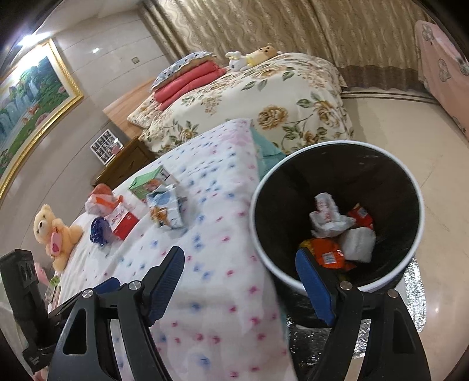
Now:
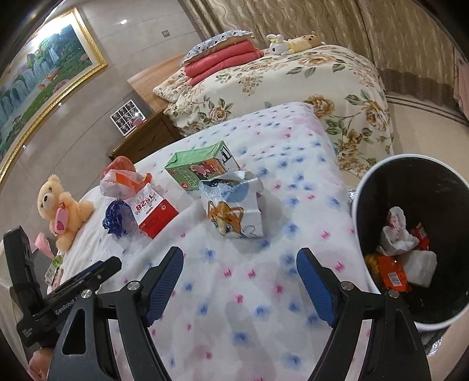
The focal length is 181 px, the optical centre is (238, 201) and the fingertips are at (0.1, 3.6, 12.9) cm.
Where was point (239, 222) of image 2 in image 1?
[166, 217]
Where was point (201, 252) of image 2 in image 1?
[150, 243]
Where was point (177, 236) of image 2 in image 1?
[138, 236]
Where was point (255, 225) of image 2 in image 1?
[176, 218]
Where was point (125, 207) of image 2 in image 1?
[105, 222]
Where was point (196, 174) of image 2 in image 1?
[148, 191]
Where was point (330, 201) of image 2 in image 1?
[227, 195]
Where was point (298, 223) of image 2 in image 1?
[205, 214]
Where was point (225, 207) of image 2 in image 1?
[156, 208]
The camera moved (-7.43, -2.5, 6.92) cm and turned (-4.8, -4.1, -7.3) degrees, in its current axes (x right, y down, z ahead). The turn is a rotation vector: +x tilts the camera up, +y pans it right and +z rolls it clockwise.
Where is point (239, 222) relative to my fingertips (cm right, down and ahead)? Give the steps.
Match in image 1: (166, 217)
Lens distortion: too large to triangulate
Estimated depth ≈ 14.4 cm
Right of the camera = (x − centre x) × depth / focal length = (239 − 238) × 14.4 / 181 = 0.1 cm
Down from the camera = (y − centre y) × depth / focal length = (222 − 201) × 14.4 / 181 = 1.7 cm
Offset = (right, down, depth) − fingertips = (0.1, 1.7, 14.4) − (0.1, 3.6, 12.9) = (0.0, -1.9, 1.5) cm
Between the fingers? no
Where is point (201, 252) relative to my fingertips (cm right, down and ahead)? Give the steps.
Match in image 1: (150, 243)
Lens distortion: too large to triangulate
Estimated depth ≈ 16.8 cm
Right of the camera ≈ -3.6 cm
Down from the camera ≈ 4.9 cm
Offset = (right, down, depth) − fingertips = (-3.6, 4.9, 16.8) − (0.1, 3.6, 12.9) = (-3.7, 1.3, 3.9) cm
Between the fingers? no
